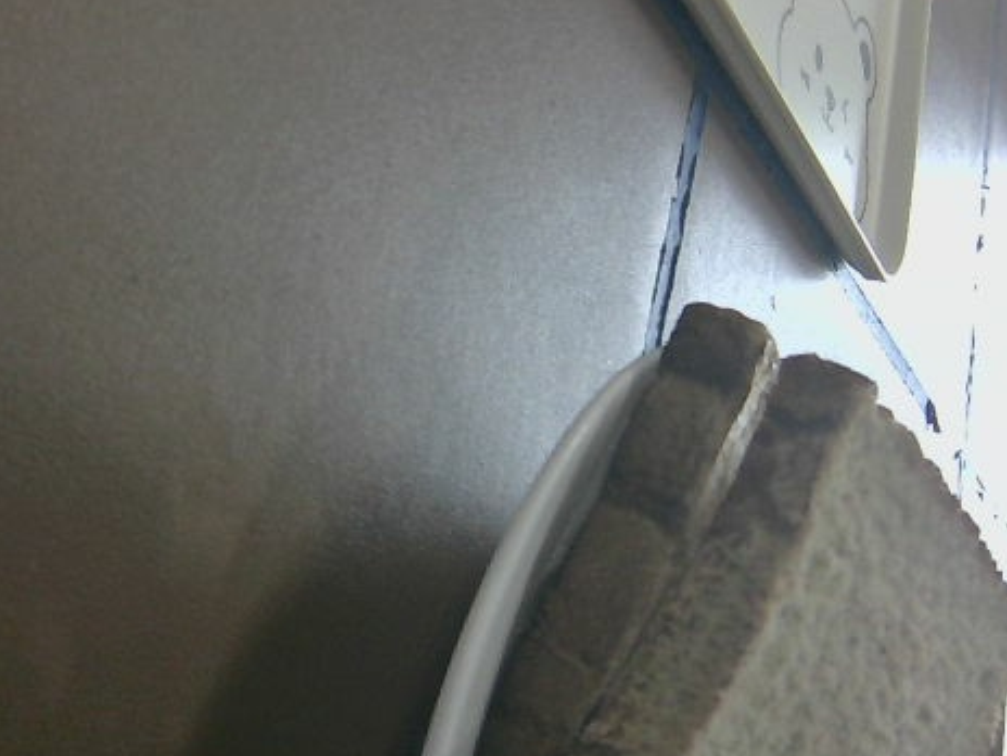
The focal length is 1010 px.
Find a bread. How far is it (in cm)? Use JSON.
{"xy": [680, 450], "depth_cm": 17.1}
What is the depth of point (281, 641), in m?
0.158
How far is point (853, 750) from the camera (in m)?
0.172
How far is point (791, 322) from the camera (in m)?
0.337
